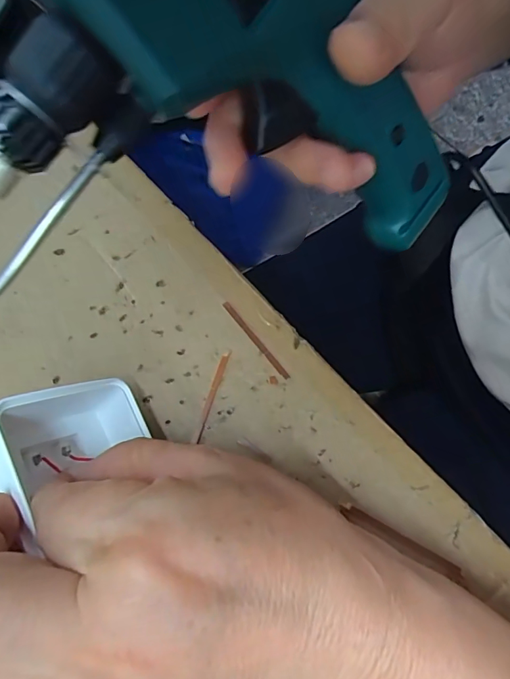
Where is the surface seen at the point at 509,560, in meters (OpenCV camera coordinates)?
(0.102, 0.089, 0.184)

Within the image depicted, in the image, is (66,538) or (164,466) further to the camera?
(164,466)

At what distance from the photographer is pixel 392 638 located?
4.81 inches

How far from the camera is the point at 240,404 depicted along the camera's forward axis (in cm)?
20.6

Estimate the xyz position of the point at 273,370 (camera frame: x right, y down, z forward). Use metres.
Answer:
(0.008, 0.014, 0.209)

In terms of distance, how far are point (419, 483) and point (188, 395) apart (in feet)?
0.348

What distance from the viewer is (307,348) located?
212mm

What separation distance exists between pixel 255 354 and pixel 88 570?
0.121 m

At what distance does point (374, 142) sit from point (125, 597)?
17.2cm

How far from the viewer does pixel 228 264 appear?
22.7 centimetres

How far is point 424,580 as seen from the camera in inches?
5.23

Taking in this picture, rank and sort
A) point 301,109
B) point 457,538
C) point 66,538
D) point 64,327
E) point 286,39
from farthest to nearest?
1. point 64,327
2. point 457,538
3. point 301,109
4. point 286,39
5. point 66,538

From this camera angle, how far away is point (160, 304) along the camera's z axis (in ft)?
0.725

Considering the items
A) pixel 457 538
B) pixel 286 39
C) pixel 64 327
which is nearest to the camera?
pixel 286 39

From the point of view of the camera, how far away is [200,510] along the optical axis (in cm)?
11.4

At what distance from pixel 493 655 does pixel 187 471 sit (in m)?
0.097

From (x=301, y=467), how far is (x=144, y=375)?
0.269 feet

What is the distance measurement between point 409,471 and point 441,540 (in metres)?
0.029

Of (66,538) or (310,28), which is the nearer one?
(66,538)

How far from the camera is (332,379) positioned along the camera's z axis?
20.6cm

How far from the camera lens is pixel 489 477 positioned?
1.183ft

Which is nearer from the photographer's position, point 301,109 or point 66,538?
point 66,538

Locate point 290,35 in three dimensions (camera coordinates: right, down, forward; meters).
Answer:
(0.011, -0.092, 0.138)
